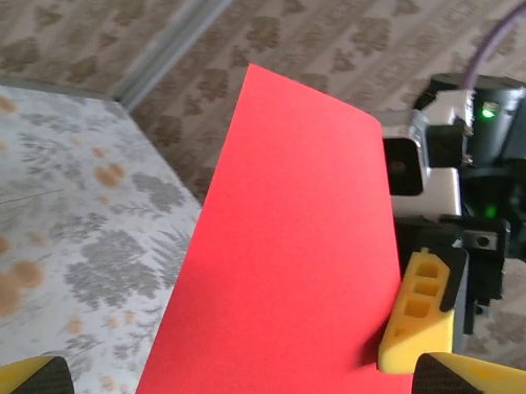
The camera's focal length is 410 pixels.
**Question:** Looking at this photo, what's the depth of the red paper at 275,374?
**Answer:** 6.3 in.

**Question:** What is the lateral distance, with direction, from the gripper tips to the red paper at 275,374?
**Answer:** Right by 0.6 in.

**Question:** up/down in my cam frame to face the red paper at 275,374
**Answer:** Down.

